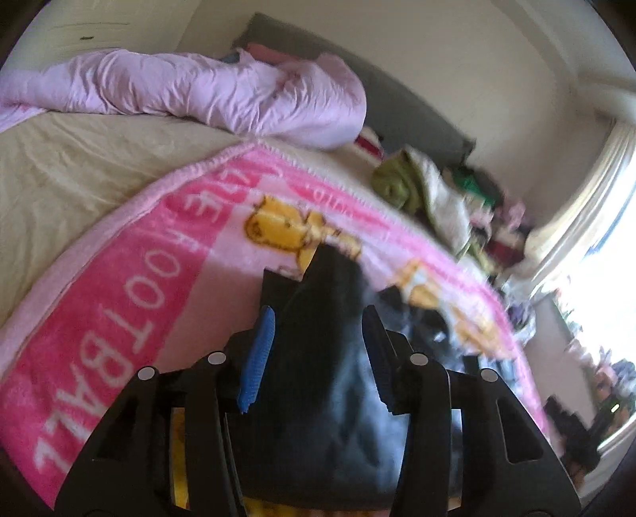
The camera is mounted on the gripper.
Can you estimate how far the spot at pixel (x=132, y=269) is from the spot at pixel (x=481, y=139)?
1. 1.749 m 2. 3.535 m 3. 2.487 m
3. 2.487 m
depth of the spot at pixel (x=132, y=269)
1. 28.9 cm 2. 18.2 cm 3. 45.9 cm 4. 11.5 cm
2. 18.2 cm
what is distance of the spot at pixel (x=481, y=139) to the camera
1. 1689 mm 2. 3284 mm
1. 1689 mm
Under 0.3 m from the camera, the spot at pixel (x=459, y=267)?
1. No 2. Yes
1. No
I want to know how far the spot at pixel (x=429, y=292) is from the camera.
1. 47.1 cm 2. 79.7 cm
1. 47.1 cm
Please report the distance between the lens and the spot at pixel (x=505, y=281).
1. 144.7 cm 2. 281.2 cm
1. 144.7 cm
